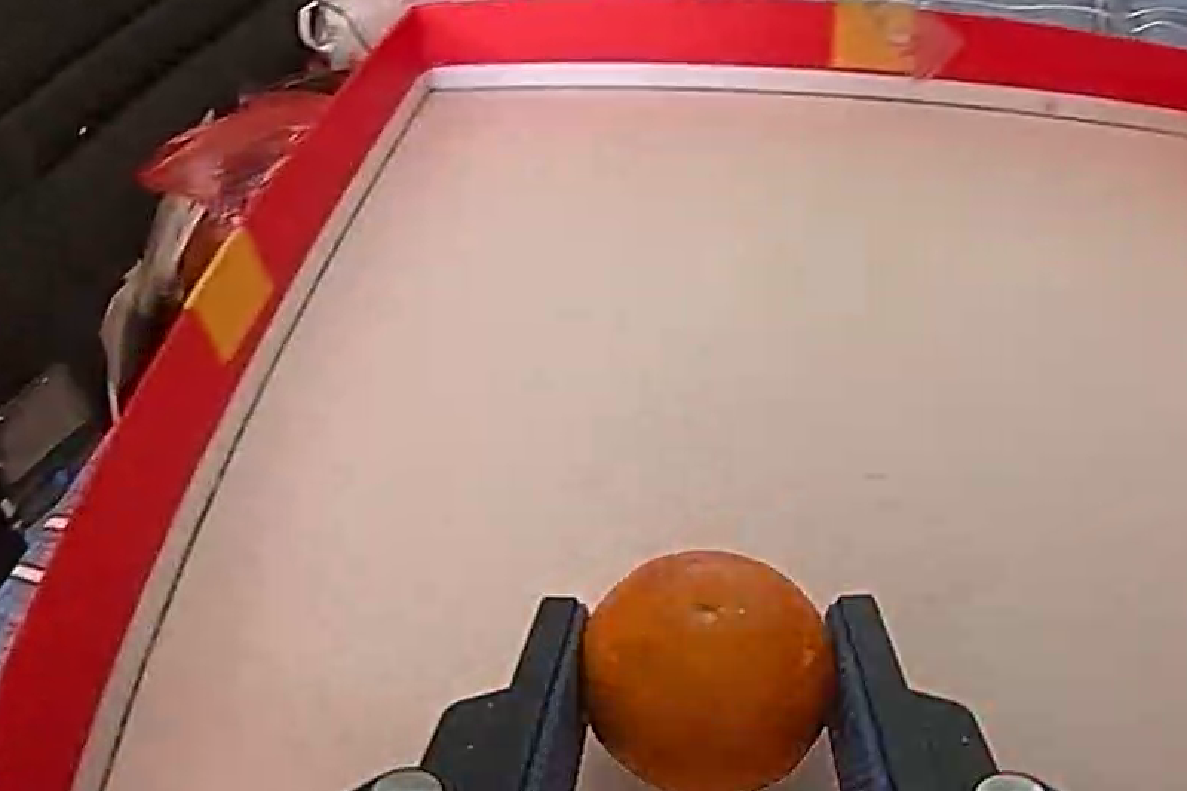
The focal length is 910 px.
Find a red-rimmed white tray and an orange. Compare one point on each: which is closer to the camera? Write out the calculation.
Red-rimmed white tray: at (1045, 346), depth ≈ 18.3 cm
Orange: at (707, 661), depth ≈ 10.1 cm
Compare the depths: 10.1 < 18.3
Closer to the camera: orange
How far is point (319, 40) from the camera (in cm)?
82.4
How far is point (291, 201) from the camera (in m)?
0.194
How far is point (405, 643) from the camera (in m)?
0.138
